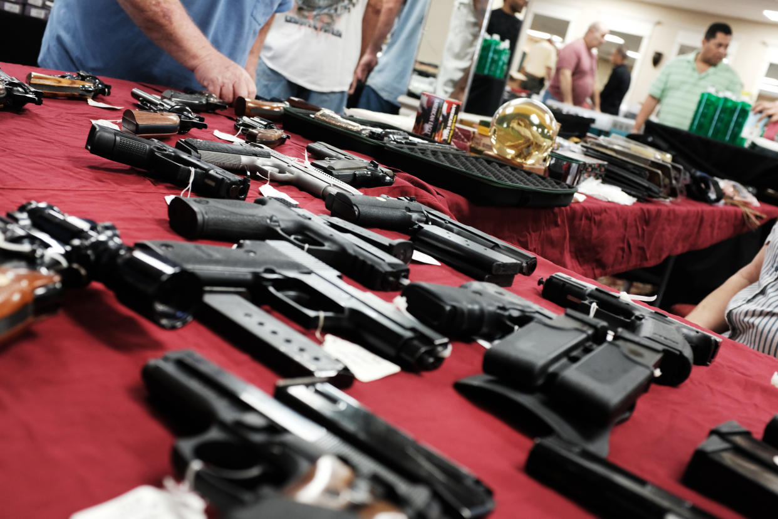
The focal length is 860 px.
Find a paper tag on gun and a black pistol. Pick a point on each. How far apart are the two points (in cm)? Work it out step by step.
Paper tag on gun: pixel (359, 360), depth ~ 56.4 cm
Black pistol: pixel (291, 232), depth ~ 68.1 cm
Gap across the image ~ 10.4 cm
Depth gap = 68.1 - 56.4 = 11.7 cm
Total distance = sqrt(gap across the image**2 + depth gap**2) = sqrt(10.4**2 + 11.7**2) = 15.7 cm
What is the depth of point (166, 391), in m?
0.479
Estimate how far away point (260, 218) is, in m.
0.675
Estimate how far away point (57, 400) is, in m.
0.474
